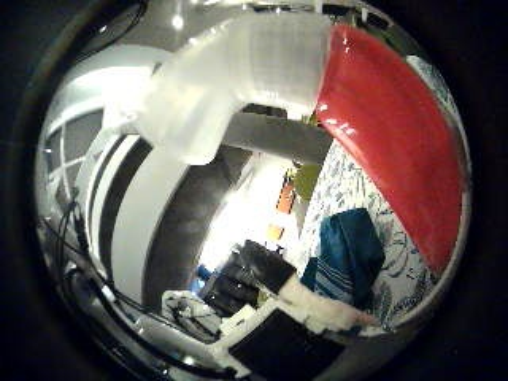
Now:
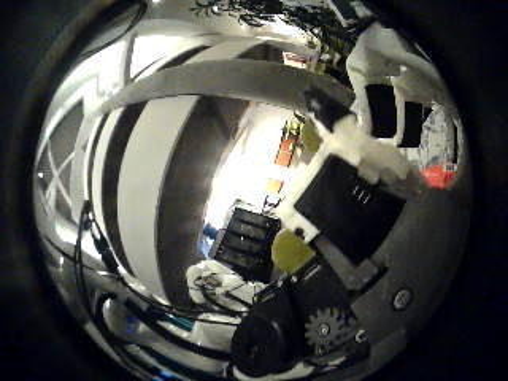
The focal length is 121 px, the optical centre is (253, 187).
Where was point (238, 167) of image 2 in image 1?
[239, 211]
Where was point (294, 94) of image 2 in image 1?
[287, 145]
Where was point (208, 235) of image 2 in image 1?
[200, 277]
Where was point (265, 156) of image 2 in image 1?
[267, 201]
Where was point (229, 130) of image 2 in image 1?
[231, 176]
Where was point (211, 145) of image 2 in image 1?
[213, 188]
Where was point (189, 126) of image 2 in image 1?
[194, 168]
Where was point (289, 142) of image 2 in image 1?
[290, 188]
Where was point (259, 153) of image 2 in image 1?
[260, 198]
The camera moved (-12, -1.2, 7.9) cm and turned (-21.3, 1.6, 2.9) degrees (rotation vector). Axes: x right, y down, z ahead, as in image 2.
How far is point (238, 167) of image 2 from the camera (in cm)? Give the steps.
Same point in image 1: (239, 211)
Lens distortion: small
Corrected for the turn = (239, 211) rotated by (21.3, -1.6, -2.9) degrees = (236, 166)
Disparity in x = 236 - 238 = -2 px, too small to triangulate
Depth ≈ 543.8 cm
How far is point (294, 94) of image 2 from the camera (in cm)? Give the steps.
Same point in image 1: (287, 145)
Lens distortion: too large to triangulate
Depth ≈ 123.6 cm
